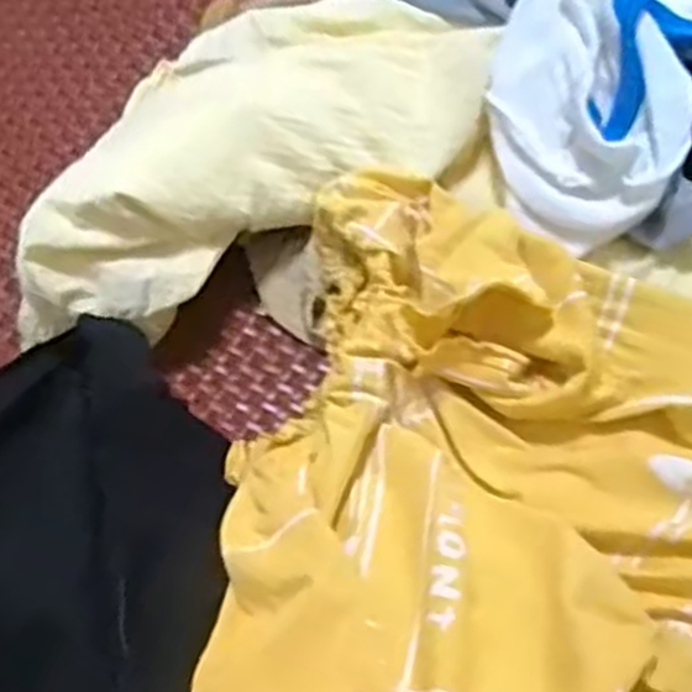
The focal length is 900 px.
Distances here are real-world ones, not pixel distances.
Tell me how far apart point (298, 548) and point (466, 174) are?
293 mm

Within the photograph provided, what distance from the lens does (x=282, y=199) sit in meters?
0.60

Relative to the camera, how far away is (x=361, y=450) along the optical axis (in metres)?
0.54

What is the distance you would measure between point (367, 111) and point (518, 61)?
10.6 centimetres

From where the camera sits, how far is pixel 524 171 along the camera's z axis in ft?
1.90

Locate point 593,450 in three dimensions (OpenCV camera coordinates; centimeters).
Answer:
(15.2, 6.4, 53.9)

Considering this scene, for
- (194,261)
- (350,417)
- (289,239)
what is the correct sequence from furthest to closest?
1. (289,239)
2. (194,261)
3. (350,417)

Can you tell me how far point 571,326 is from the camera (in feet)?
1.79

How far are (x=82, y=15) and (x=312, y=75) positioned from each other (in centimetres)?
28.5

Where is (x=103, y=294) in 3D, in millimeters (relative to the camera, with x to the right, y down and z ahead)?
(-149, -31, 572)

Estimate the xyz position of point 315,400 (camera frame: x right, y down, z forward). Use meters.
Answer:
(-0.019, 0.036, 0.581)

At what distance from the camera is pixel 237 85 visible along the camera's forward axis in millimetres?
602

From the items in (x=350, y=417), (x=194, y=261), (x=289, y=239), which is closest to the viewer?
(x=350, y=417)

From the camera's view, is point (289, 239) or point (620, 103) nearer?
point (620, 103)

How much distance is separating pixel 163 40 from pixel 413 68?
0.25 metres

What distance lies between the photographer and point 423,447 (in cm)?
52.7

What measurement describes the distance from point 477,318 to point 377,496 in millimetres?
126

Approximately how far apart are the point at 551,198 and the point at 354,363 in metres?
0.17

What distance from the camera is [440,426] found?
22.23 inches

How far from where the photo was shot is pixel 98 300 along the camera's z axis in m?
0.57

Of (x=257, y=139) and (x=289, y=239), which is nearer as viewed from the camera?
(x=257, y=139)

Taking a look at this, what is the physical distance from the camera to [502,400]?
54.6 cm

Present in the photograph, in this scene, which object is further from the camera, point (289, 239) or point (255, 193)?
point (289, 239)
